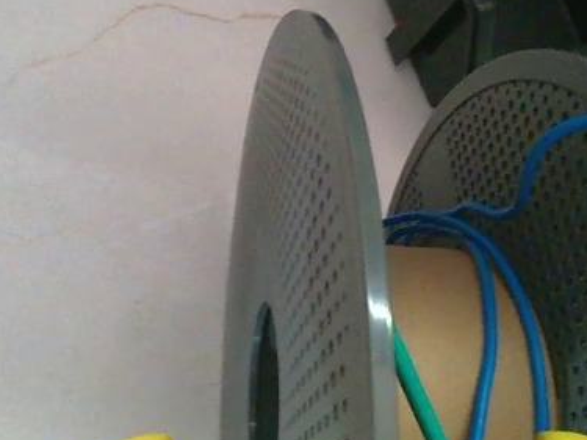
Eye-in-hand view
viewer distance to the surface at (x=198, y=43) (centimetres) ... 28.0
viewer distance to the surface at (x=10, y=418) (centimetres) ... 24.2
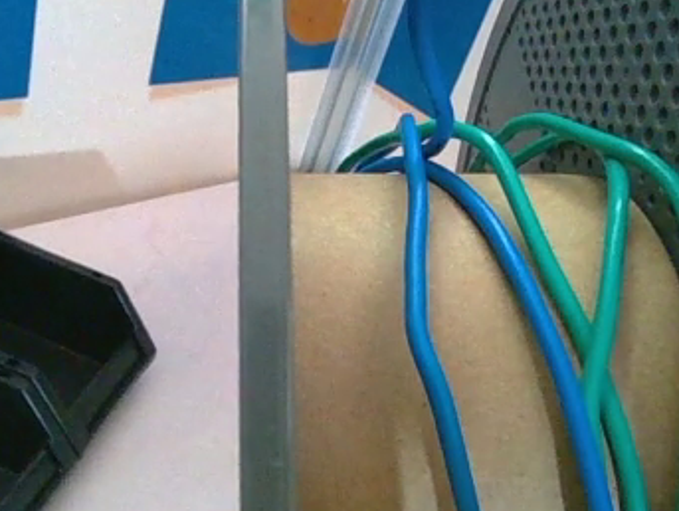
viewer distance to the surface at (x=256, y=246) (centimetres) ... 5.7
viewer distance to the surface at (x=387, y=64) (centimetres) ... 89.6
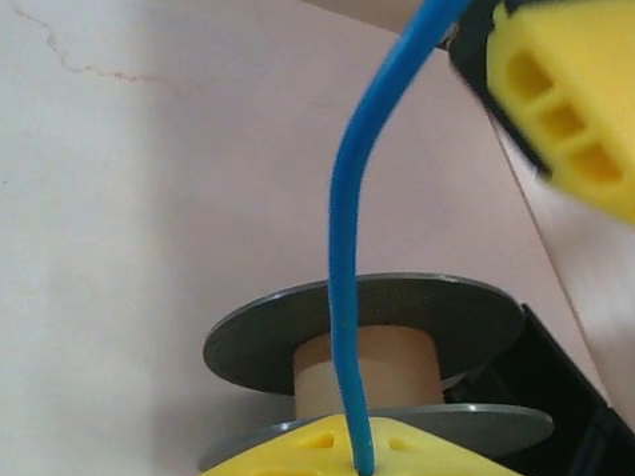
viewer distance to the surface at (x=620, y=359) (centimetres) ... 57.0
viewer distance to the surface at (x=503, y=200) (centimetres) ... 67.2
